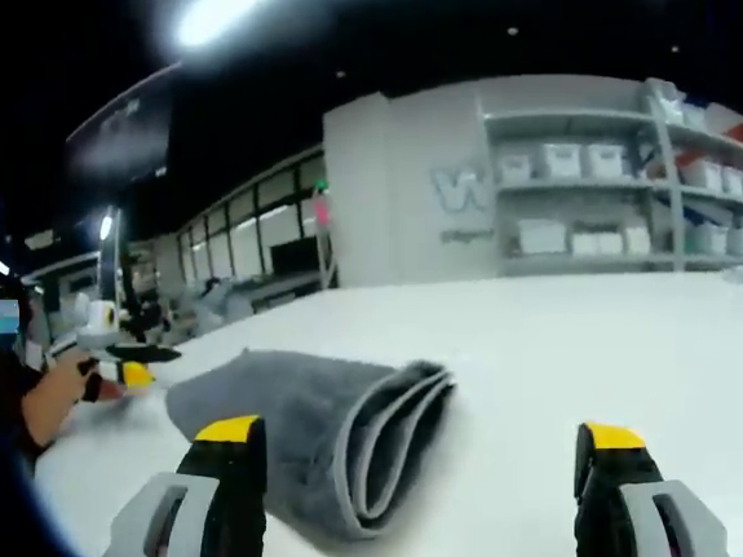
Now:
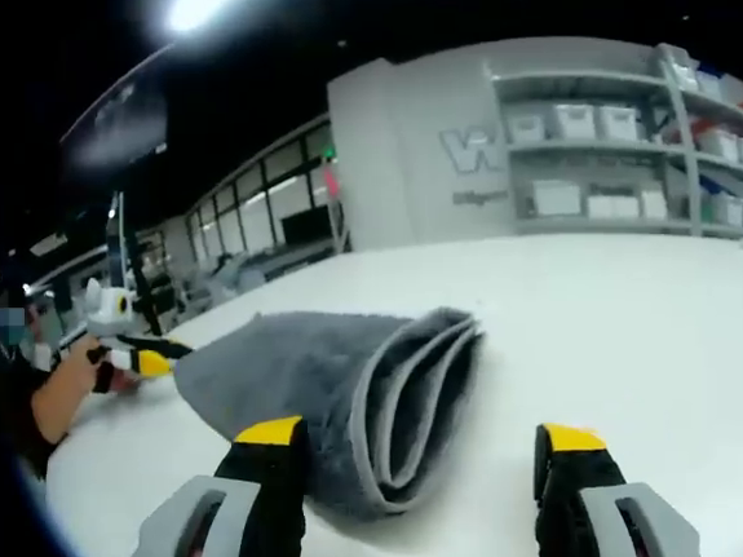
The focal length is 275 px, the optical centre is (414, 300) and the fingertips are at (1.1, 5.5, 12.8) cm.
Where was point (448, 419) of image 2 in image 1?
[416, 464]
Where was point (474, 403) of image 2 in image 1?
[444, 447]
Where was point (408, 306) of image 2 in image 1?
[388, 350]
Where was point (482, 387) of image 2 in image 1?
[452, 432]
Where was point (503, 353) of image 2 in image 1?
[474, 400]
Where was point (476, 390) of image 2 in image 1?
[446, 435]
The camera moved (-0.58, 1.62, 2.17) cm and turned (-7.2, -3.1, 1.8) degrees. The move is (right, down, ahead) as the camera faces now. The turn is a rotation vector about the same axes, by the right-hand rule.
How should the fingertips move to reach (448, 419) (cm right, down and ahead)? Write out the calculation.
In image 1: (416, 464)
Lens distortion: too large to triangulate
Depth ≈ 14.4 cm
Right of the camera ≈ 1.9 cm
Down from the camera ≈ 6.7 cm
Offset = (right, down, depth) − fingertips = (1.9, 6.7, 14.4) − (1.1, 5.5, 12.8) = (0.8, 1.2, 1.6) cm
Between the fingers? no
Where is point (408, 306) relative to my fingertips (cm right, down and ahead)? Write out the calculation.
In image 1: (388, 350)
Lens distortion: small
Without the rotation = (388, 350) rotated by (7.2, 3.1, -1.8) degrees = (404, 315)
Shift in y = 315 − 306 = 9 px, too small to triangulate
Depth ≈ 38.6 cm
Right of the camera = (x − centre x) × depth ÷ focal length = (408 − 414) × 38.6 ÷ 275 = -0.8 cm
Down from the camera = (y − centre y) × depth ÷ focal length = (306 − 300) × 38.6 ÷ 275 = 0.8 cm
Offset = (right, down, depth) − fingertips = (-0.8, 0.8, 38.6) − (1.1, 5.5, 12.8) = (-1.9, -4.7, 25.8) cm
Between the fingers? no
